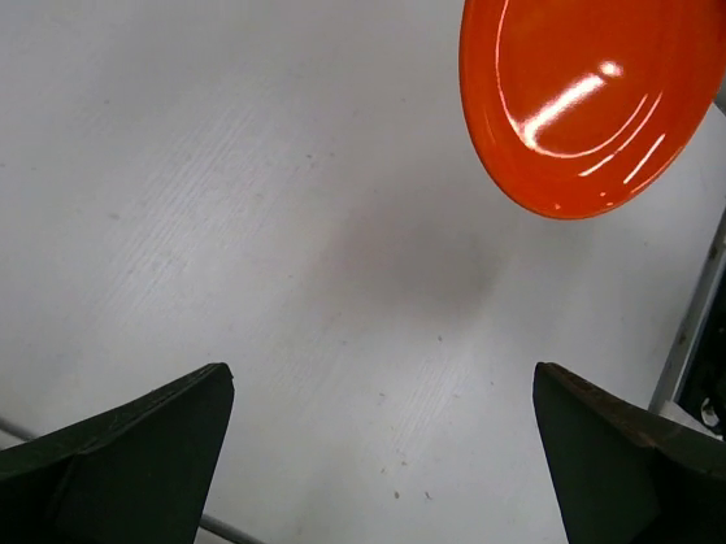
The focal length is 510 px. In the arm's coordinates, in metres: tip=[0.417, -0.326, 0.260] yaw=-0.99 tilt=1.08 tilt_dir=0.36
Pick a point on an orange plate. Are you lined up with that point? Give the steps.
Orange plate: pixel (586, 94)
Spot straight below the gripper: (270, 385)
Gap right in the image ≈ 0.110 m
Gap up in the image ≈ 0.129 m
Image right, in the arm's axes = (cos(yaw), sin(yaw)) = (cos(-0.99), sin(-0.99)) = (0.549, -0.836)
Image up, in the arm's axes = (-sin(yaw), cos(yaw)) = (0.836, 0.549)
Move = gap right × image right + gap up × image up = 0.110 × (0.549, -0.836) + 0.129 × (0.836, 0.549) = (0.168, -0.021) m
New position = tip + move = (0.417, -0.326) + (0.168, -0.021) = (0.585, -0.347) m
Length of the move = √(0.168² + (-0.021)²) = 0.169 m
Lined up (within 0.02 m)? 0.169 ≥ 0.02, so no
